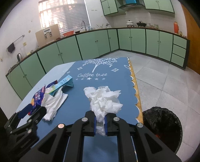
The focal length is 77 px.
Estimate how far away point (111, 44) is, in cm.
205.3
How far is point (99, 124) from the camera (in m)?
0.091
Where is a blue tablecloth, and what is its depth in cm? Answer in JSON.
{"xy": [100, 75], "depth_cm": 30.1}
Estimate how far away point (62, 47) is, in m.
1.292
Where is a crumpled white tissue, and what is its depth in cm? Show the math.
Position in the image: (103, 98)
Endpoints: (93, 112), (121, 103)
Apparent size = sqrt((121 - 93)^2 + (112 - 103)^2) = 29 px
Actual size: about 3.8 cm
Depth = focal length * actual size / apparent size = 77 * 3.8 / 29 = 10.1 cm
